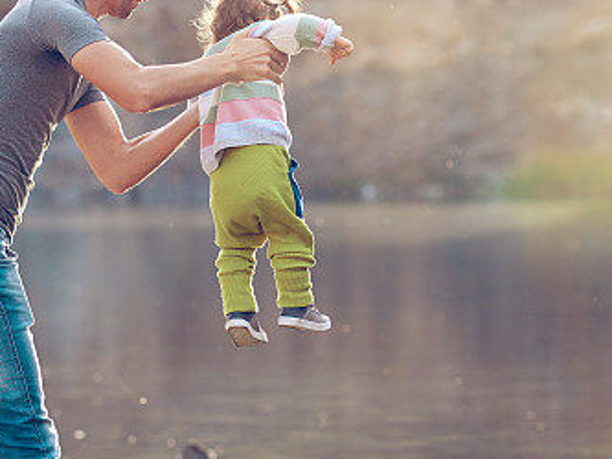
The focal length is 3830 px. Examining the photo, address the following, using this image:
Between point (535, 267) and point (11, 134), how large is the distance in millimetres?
62926

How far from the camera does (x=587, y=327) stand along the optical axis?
59.0m

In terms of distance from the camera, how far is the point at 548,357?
52631 millimetres

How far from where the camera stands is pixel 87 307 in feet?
225

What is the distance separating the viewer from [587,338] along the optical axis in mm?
56490

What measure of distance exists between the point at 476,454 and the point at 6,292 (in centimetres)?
2062

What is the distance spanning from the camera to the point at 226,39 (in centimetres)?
1640

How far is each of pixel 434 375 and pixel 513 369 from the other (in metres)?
1.29

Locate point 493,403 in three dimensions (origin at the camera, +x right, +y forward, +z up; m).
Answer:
(2.17, 44.31, -2.01)

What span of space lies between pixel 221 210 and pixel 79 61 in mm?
873

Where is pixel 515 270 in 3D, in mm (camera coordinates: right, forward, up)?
(4282, 78178, -845)

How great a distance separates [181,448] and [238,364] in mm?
14348

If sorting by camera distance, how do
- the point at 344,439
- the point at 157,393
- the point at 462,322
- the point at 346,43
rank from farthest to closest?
the point at 462,322 → the point at 157,393 → the point at 344,439 → the point at 346,43

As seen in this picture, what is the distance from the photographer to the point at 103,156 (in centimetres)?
1777

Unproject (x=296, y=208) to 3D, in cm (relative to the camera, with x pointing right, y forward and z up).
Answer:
(-4, 1649, 9)

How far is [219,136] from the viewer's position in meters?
16.3

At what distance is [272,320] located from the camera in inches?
2483

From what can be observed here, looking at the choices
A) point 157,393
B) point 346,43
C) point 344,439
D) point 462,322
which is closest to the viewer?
point 346,43

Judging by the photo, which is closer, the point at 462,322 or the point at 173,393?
the point at 173,393

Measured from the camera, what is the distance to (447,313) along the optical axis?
6403 centimetres

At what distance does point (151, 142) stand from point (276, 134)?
4.28 ft

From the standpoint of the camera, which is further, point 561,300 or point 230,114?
point 561,300

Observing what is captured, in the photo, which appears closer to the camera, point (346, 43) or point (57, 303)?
point (346, 43)
